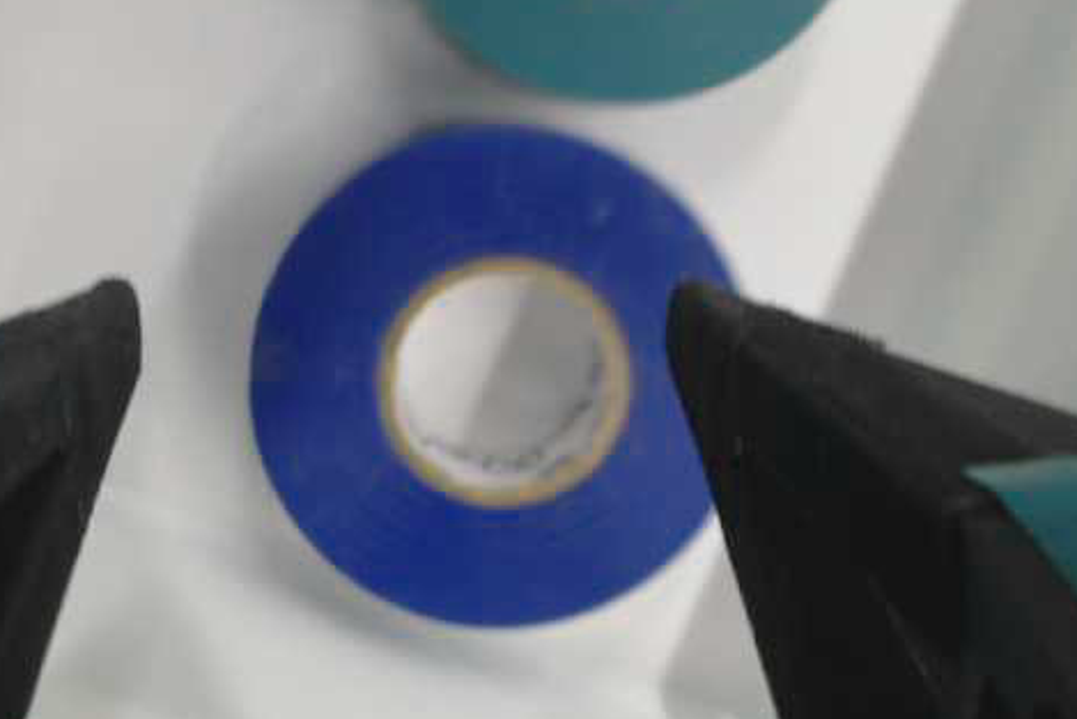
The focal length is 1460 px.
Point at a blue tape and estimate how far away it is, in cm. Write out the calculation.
Position in the image: (329, 412)
Endpoints: (463, 623), (507, 124)
Apparent size = √((507 - 463)² + (623 - 124)²) = 501 px
Real size ≈ 7.4 cm
Distance from the camera = focal length · real size / apparent size = 1460 · 7.4 / 501 = 21.6 cm
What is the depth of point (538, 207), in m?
0.21
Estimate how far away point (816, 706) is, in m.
0.13
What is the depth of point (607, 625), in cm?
23.9
